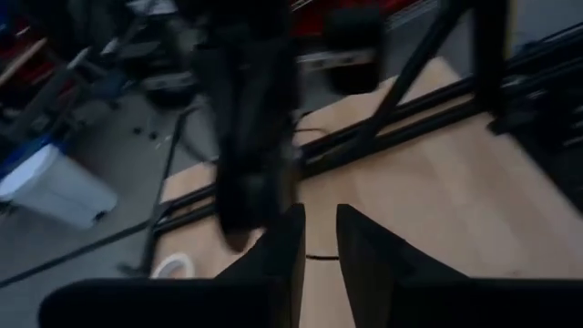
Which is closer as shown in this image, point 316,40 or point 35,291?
point 316,40

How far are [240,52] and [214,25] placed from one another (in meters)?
0.029

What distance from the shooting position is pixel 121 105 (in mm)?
3689

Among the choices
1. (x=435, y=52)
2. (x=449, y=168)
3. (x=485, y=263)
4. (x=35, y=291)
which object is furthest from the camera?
(x=35, y=291)

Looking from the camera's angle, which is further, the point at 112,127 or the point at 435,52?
the point at 112,127

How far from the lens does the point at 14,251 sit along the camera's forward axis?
272.2cm

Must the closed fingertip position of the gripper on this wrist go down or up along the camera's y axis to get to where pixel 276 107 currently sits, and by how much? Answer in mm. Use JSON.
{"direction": "up", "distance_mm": 58}

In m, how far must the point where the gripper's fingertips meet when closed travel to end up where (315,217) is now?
0.427

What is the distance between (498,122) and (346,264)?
0.503m

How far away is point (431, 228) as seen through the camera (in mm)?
426

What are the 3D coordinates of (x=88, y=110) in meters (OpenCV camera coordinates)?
(-2.854, -0.781, 4.070)

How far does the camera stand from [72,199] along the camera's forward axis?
7.156 ft

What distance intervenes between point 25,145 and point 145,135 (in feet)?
3.248

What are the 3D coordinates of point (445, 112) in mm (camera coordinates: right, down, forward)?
(270, -96, 519)

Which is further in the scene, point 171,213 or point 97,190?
point 97,190

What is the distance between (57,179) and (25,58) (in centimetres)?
166.1

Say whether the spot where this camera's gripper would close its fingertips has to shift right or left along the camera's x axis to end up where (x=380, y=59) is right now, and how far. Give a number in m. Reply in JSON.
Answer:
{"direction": "right", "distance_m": 0.050}

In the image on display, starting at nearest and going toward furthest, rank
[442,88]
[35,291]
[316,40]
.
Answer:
[316,40] < [442,88] < [35,291]

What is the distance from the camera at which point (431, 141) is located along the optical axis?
1.678 feet

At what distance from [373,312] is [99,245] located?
2616mm

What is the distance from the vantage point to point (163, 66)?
0.225m

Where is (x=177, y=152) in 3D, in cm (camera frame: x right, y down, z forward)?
(-96.7, -11.7, 244.7)

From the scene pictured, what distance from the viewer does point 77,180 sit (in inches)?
86.04

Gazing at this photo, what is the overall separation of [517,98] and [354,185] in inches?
11.75

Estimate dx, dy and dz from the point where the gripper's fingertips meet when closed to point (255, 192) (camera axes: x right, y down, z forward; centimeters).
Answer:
(-3.1, -0.5, 5.0)

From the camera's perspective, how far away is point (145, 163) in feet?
8.465

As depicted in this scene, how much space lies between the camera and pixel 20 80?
2945 millimetres
